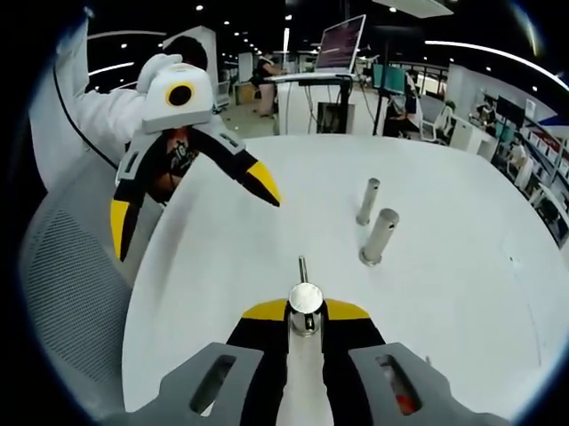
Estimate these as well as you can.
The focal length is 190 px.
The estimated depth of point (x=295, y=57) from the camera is 140.7 in.
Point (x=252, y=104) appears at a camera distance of 166.9 in.
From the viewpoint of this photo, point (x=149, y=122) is 4.8 in away.
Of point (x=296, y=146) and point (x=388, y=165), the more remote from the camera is point (x=296, y=146).
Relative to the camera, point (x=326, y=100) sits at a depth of 64.4 in.
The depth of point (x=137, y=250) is 7.9 in.
